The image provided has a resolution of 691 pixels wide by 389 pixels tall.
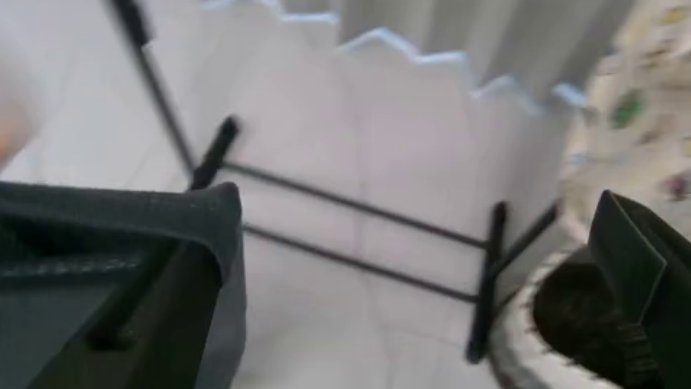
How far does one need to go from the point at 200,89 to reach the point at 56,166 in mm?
387

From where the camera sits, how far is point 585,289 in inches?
37.79

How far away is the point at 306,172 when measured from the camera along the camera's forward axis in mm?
1185

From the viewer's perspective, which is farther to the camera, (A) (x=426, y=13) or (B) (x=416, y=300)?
(A) (x=426, y=13)

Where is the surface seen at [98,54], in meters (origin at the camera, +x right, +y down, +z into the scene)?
(-0.652, -0.369, 1.304)

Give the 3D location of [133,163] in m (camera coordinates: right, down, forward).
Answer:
(-0.505, -0.072, 1.162)

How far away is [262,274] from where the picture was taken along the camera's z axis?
1.055 meters

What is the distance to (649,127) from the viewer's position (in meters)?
0.434

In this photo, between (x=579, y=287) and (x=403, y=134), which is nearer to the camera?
(x=579, y=287)

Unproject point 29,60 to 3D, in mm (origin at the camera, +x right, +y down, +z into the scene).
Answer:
(-812, -344, 1279)

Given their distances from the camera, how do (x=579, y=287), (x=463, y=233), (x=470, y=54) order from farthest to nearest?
(x=470, y=54) → (x=463, y=233) → (x=579, y=287)

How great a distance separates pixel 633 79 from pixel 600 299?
63.9cm

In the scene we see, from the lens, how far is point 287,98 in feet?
4.225

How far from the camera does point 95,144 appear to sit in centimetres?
117.9

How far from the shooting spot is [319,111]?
4.181ft

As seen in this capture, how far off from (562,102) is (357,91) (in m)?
0.590

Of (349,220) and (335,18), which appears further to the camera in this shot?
(335,18)

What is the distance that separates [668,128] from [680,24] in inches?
4.38

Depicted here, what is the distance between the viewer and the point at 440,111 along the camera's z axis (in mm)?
1300

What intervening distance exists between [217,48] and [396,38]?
508mm

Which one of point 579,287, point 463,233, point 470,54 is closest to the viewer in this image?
point 579,287

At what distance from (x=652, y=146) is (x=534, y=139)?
0.905 metres

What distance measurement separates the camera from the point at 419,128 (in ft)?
4.167
